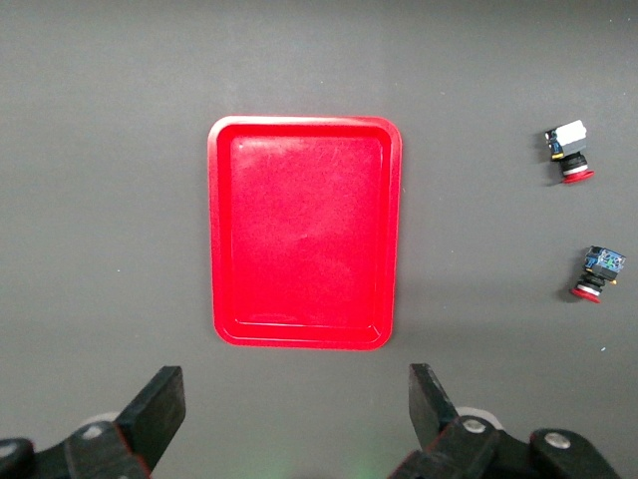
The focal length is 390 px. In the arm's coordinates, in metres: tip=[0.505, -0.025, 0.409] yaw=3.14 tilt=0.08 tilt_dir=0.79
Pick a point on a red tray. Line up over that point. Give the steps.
Red tray: pixel (304, 189)
Where the gripper would land: (331, 244)
Offset right in the image ≈ -0.037 m
Offset up in the image ≈ 0.082 m
Image right, in the arm's axes = (cos(yaw), sin(yaw)) = (cos(3.14), sin(3.14)) = (-1.000, 0.002)
Image up, in the arm's axes = (-sin(yaw), cos(yaw)) = (-0.002, -1.000)
Move = offset right · image right + offset up · image up = -0.037 · (-1.000, 0.002) + 0.082 · (-0.002, -1.000) = (0.037, -0.082) m
New position = tip + move = (0.505, -0.025) + (0.037, -0.082) = (0.542, -0.107) m
Distance to move = √(0.037² + (-0.082)²) = 0.090 m
Lined up before the move (within 0.02 m)? 0.090 ≥ 0.02, so no
